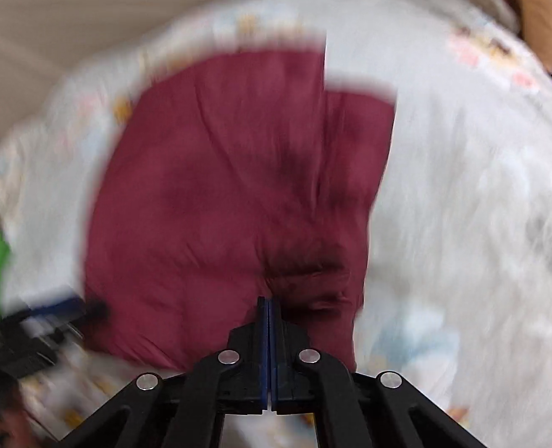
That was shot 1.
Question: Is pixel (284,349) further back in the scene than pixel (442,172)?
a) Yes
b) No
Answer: b

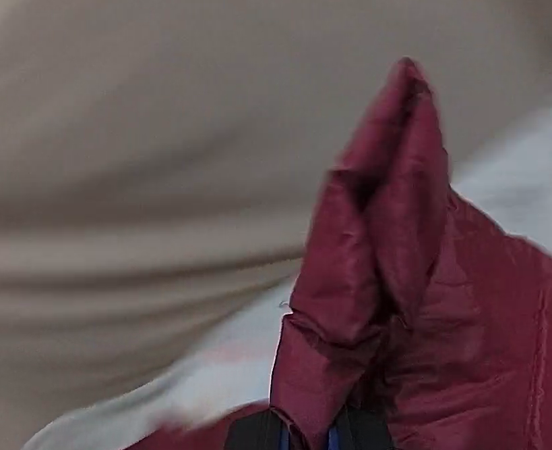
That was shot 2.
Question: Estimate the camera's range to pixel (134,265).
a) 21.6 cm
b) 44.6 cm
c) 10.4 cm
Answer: b

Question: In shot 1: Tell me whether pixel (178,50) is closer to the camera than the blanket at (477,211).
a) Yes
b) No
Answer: b

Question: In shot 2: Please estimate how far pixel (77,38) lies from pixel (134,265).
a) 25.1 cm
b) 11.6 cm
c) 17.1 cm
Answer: a

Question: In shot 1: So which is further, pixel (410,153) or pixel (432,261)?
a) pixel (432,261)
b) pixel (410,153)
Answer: b

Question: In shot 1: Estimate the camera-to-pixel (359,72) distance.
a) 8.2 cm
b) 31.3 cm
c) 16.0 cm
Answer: b

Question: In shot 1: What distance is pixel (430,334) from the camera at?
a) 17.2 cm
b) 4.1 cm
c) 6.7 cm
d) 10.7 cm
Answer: a

